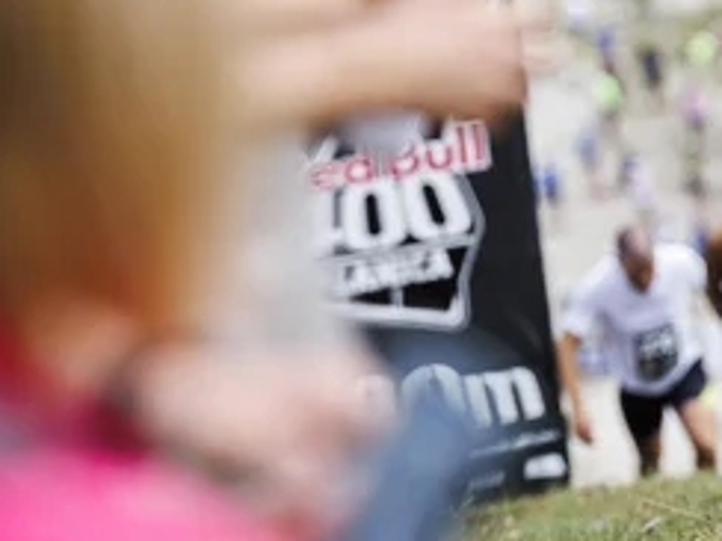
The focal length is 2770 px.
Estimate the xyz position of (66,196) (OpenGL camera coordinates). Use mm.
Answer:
(-180, 45, -1737)

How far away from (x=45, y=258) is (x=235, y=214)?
0.53 ft

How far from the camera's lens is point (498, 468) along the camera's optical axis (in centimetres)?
1707

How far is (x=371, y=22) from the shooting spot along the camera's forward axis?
2.70 m

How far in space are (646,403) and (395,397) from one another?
15768 millimetres

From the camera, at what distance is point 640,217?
128 ft

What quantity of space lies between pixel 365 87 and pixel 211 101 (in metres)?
0.89

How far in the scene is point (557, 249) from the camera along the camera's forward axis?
3926 cm

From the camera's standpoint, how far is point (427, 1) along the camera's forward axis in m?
2.74

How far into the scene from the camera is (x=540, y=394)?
1720cm

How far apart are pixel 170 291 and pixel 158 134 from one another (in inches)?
5.0

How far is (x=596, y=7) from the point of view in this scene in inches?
1783

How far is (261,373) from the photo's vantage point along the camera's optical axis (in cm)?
206

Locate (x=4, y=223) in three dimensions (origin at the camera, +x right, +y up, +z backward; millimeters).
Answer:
(-216, 29, -1733)

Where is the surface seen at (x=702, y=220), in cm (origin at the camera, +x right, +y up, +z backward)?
(473, 70, -3831)

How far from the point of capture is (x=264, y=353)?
2.25 metres
